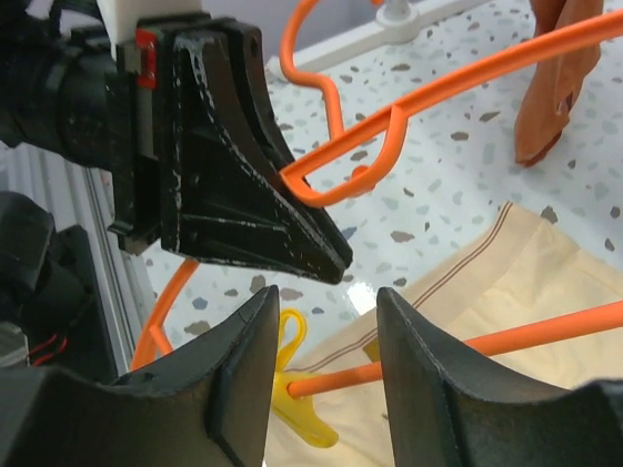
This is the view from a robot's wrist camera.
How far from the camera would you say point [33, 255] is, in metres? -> 0.34
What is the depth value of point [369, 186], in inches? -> 7
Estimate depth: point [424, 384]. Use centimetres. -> 7
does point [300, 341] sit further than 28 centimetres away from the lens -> No.
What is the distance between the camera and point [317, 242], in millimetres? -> 202
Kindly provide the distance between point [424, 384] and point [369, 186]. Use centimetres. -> 11
